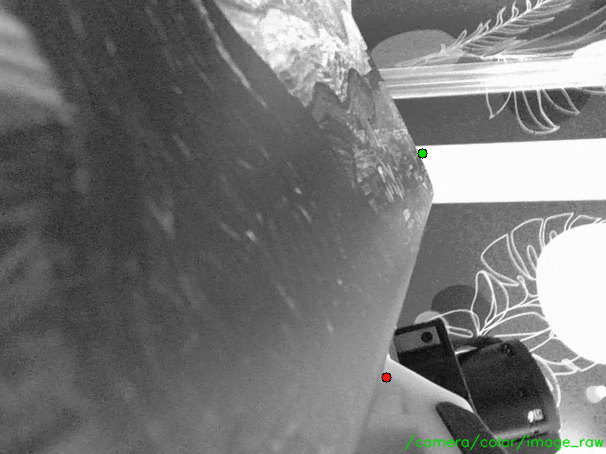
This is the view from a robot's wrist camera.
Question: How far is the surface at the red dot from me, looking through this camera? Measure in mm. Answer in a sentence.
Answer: Relative to the camera, the surface at the red dot sits at a depth of 72mm.

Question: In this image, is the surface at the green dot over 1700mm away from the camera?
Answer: No

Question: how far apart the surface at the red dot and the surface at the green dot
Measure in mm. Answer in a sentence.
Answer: In the real scene, the surface at the red dot and the surface at the green dot are separated by 687mm, point to point.

